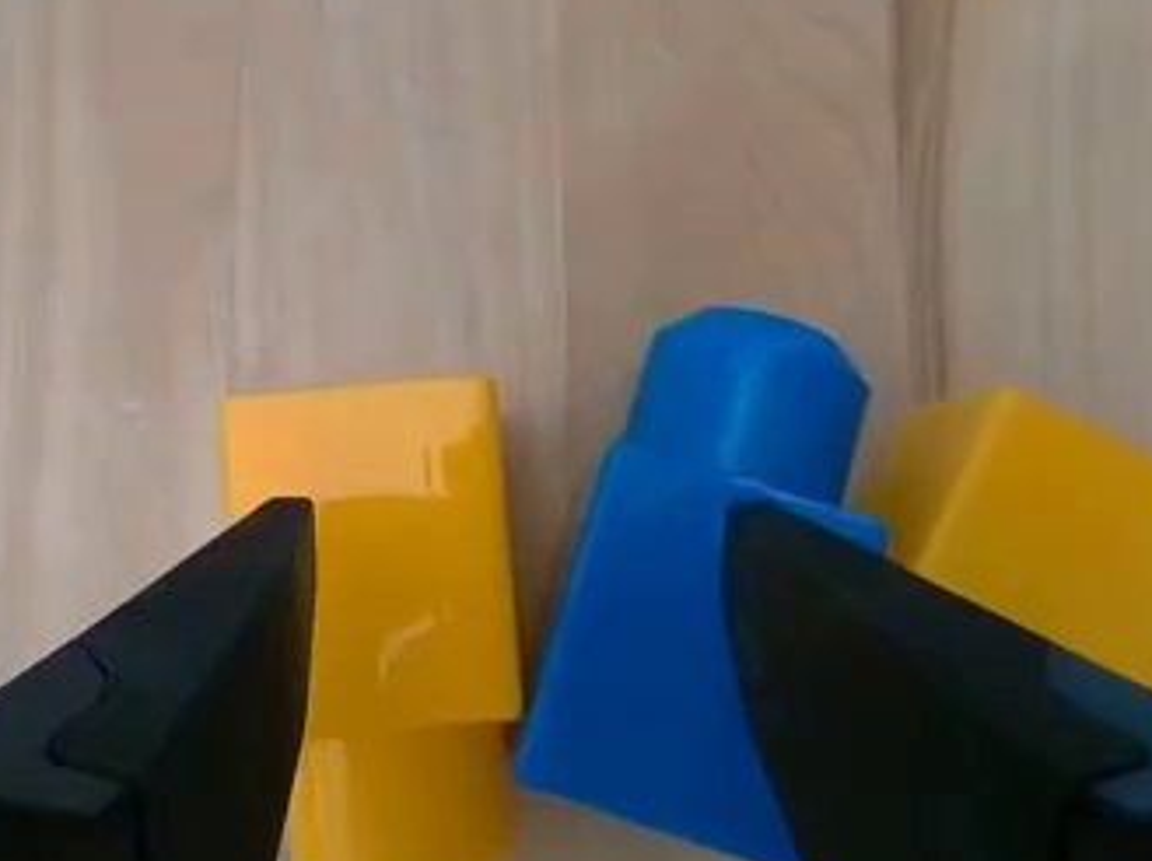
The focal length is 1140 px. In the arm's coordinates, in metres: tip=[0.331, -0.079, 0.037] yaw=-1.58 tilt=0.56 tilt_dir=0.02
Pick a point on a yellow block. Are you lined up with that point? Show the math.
Yellow block: at (386, 610)
Where the gripper would land: (510, 572)
Gap right in the image ≈ -0.013 m
Gap up in the image ≈ -0.004 m
Image right, in the arm's axes = (cos(yaw), sin(yaw)) = (cos(-1.58), sin(-1.58)) = (-0.009, -1.000)
Image up, in the arm's axes = (-sin(yaw), cos(yaw)) = (1.000, -0.009)
Move = gap right · image right + gap up · image up = -0.013 · (-0.009, -1.000) + (-0.004) · (1.000, -0.009) = (-0.004, 0.013) m
Target = tip + move = (0.331, -0.079) + (-0.004, 0.013) = (0.327, -0.066) m
Length of the move = √((-0.004)² + 0.013²) = 0.014 m
Lined up (within 0.02 m)? 0.014 < 0.02, so yes
